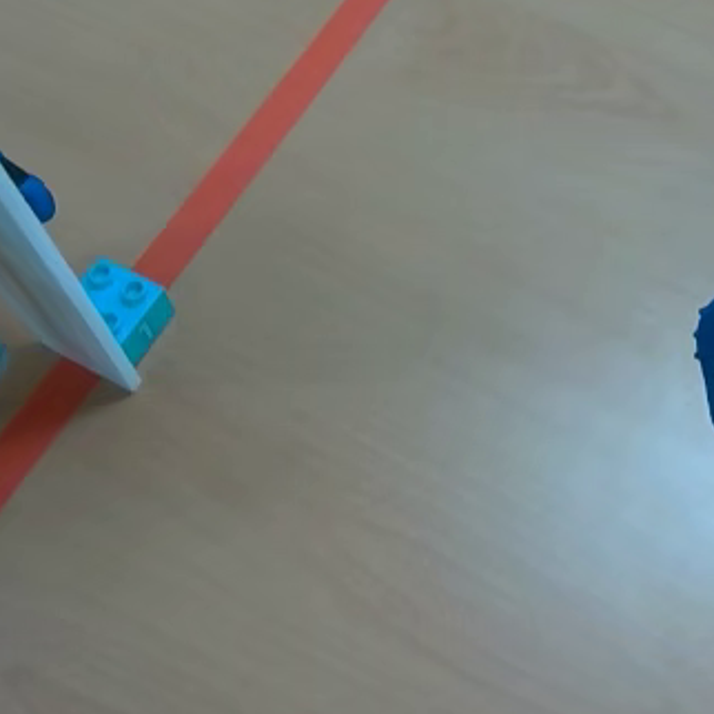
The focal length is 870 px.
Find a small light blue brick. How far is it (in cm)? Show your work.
Position in the image: (136, 309)
Edge pixels: (105, 261), (154, 337)
Span in the image = sqrt((154 - 105)^2 + (337 - 261)^2) = 90 px
Real span ≈ 3.6 cm
Depth = focal length * real span / span in the image = 870 * 3.6 / 90 = 34.8 cm
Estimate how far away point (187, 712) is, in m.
0.288
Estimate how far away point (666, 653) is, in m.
0.296
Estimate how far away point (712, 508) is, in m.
0.319
